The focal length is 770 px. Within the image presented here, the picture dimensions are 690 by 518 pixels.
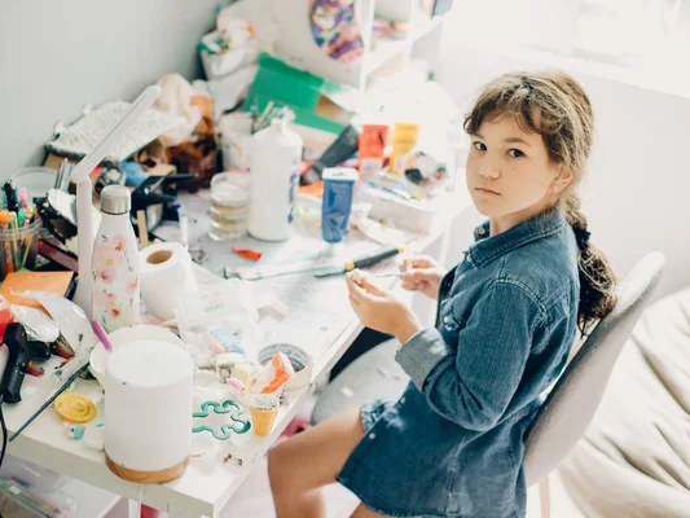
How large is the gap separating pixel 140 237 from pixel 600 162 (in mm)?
1334

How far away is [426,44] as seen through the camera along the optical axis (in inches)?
86.1

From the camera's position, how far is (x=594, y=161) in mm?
2120

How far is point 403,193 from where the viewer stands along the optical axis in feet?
5.26

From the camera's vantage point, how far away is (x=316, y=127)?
172cm

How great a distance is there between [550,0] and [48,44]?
4.81 feet

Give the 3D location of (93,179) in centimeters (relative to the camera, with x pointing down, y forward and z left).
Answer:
(-14, 136, 44)

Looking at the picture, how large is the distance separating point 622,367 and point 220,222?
102 centimetres

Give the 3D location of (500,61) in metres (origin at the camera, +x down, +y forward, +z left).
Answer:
(-0.55, 2.16, -0.44)

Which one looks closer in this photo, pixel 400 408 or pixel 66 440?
pixel 66 440

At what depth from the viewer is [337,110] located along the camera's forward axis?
1.76 metres

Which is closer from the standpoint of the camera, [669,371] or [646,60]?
[669,371]

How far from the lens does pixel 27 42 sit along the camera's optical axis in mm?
1301

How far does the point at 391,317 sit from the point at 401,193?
1.65 feet

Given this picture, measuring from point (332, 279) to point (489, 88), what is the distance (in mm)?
462

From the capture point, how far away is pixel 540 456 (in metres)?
1.17

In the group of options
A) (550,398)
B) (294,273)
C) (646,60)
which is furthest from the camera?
(646,60)

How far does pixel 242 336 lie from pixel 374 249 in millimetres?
401

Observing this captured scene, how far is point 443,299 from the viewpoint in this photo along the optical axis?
1.30m

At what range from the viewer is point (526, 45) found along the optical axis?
2293 millimetres

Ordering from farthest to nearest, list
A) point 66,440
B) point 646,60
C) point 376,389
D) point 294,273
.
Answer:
point 646,60, point 376,389, point 294,273, point 66,440

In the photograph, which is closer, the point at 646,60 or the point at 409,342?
the point at 409,342

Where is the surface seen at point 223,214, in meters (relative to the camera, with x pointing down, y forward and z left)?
(-0.08, 1.46, 0.23)
